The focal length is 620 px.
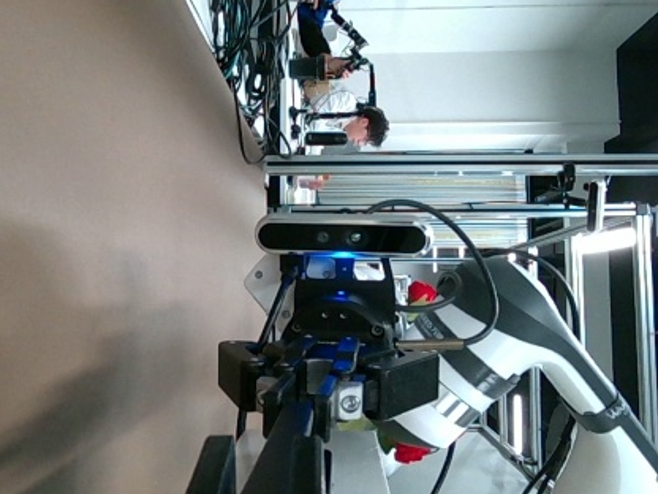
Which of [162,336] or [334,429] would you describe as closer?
[334,429]

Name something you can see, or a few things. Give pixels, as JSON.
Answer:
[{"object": "bar", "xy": [307, 399]}]

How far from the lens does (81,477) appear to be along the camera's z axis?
1.383 feet

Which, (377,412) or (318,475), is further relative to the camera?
(377,412)

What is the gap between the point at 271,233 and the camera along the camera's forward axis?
0.38 meters

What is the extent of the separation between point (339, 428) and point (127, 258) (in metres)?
0.27

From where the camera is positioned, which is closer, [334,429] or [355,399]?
[355,399]

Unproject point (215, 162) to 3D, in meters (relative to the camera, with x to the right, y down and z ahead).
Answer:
(-0.163, -0.121, 0.873)

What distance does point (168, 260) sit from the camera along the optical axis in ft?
2.08

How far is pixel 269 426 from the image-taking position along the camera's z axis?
0.815ft

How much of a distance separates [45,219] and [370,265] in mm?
205

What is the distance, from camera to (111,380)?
0.48 m

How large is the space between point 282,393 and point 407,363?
4.19 inches

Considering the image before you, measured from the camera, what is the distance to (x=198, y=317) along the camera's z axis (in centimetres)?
77.5

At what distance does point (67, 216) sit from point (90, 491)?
0.670 feet

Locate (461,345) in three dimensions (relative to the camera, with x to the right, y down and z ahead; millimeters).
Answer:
(108, 81, 510)

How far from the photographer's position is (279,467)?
5.85 inches

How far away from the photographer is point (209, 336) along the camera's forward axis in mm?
839
